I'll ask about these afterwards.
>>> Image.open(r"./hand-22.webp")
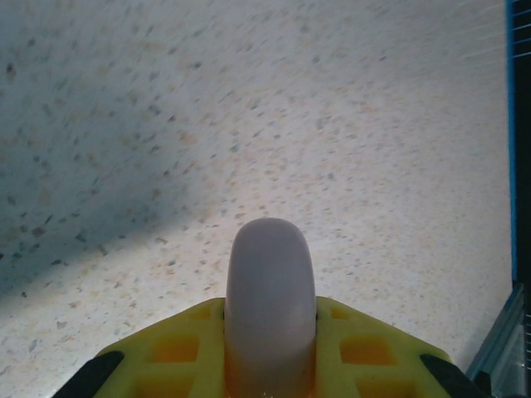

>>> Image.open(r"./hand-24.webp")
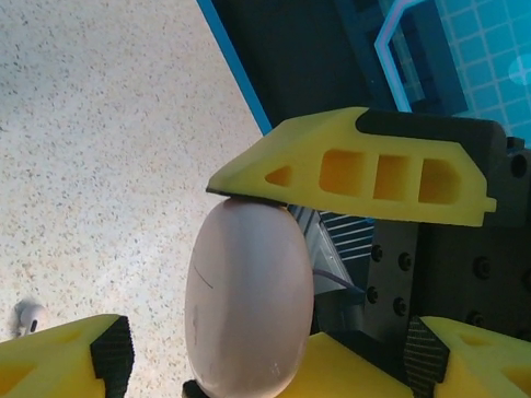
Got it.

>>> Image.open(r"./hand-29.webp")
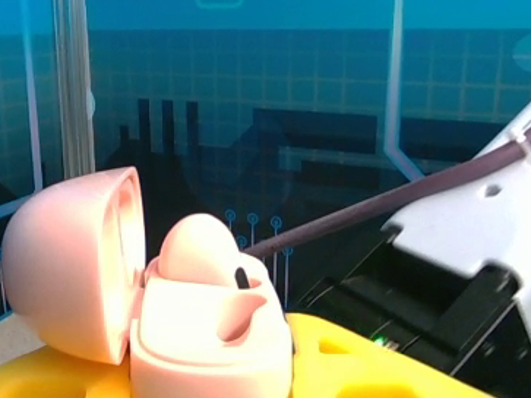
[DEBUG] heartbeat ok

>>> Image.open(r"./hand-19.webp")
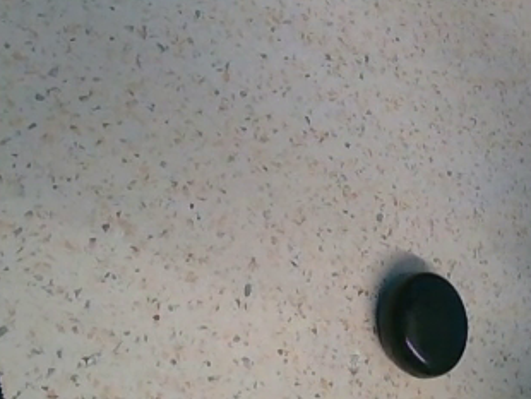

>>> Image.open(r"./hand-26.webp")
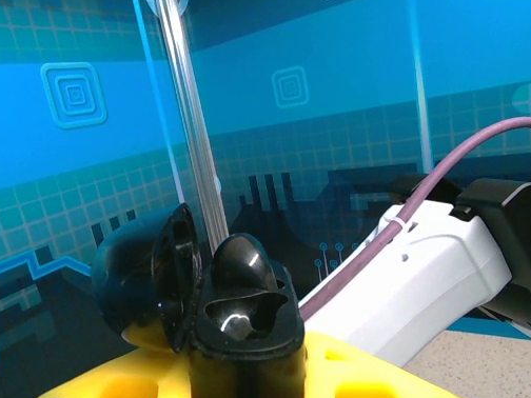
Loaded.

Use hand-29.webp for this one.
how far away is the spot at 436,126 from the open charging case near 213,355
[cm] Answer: 70.2
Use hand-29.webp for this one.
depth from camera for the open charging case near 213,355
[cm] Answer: 6.5
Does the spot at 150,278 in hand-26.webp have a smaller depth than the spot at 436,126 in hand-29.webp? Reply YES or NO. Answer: YES
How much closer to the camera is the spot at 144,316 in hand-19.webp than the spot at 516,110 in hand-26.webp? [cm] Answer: 40.3
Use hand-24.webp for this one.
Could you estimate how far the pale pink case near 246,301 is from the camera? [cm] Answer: 8.6
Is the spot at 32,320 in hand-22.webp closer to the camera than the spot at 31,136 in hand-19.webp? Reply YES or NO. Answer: YES
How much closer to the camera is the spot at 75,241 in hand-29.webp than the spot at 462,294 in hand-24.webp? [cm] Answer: 6.5
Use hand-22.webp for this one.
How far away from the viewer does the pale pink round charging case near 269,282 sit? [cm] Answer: 6.5
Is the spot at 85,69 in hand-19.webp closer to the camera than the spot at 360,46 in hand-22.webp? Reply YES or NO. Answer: NO
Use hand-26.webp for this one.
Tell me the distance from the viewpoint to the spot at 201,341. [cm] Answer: 6.3
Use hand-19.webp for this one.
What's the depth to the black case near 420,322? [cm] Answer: 30.5
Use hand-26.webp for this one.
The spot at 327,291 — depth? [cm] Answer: 22.2
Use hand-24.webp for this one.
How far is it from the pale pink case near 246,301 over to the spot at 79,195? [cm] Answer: 29.8
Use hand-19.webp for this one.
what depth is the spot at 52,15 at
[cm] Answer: 25.2
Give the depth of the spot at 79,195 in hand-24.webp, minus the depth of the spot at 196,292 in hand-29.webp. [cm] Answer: 26.2
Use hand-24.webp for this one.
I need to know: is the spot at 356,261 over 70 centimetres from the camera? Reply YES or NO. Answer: YES
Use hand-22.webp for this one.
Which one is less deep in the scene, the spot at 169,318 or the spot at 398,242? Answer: spot at 169,318
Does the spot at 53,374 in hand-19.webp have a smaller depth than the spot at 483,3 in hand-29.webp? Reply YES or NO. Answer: YES
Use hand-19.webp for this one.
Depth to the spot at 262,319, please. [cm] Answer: 28.0
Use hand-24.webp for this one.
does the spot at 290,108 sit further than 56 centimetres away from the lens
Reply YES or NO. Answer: YES
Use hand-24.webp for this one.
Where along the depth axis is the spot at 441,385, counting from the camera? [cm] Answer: 7.8
